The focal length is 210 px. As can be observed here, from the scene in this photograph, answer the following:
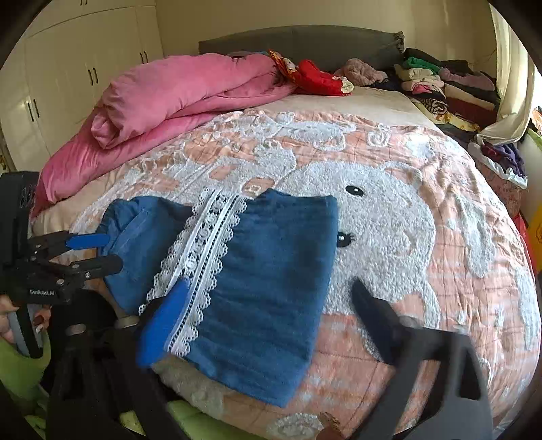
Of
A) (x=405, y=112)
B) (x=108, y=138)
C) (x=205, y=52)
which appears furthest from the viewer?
(x=205, y=52)

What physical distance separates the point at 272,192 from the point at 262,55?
3.477ft

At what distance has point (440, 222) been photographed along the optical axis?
23.1 centimetres

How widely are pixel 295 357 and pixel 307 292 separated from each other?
0.065 m

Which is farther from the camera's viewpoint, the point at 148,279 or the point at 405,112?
the point at 405,112

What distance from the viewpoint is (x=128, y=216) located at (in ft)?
0.854

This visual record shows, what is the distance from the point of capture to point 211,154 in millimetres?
432

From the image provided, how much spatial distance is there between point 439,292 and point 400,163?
0.292 meters

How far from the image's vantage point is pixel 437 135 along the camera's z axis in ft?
1.567

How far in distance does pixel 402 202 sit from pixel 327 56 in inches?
73.23

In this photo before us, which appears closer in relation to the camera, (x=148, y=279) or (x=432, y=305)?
(x=432, y=305)

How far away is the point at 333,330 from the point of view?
171 millimetres

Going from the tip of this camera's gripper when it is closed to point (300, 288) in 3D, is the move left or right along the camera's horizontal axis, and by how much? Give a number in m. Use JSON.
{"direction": "right", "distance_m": 0.031}

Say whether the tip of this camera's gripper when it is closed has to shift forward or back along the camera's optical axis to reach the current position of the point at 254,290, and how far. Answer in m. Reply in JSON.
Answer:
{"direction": "forward", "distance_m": 0.073}

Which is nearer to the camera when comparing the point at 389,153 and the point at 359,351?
the point at 359,351

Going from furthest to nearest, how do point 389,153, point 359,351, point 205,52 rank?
1. point 205,52
2. point 389,153
3. point 359,351

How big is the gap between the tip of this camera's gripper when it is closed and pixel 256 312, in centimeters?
7.8

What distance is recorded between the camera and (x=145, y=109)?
44.3cm

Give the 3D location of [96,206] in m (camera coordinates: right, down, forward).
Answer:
(-0.411, -0.039, 0.370)

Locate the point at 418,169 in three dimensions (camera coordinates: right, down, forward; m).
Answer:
(0.312, -0.111, 0.340)

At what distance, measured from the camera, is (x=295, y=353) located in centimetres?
15.8

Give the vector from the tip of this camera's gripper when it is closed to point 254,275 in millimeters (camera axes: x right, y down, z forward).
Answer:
(-16, 18, 83)

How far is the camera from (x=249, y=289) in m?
0.203

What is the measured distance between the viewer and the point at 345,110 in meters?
0.674

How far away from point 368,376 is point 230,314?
148 mm

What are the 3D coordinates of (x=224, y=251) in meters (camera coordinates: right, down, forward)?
(-0.049, 0.031, 0.223)
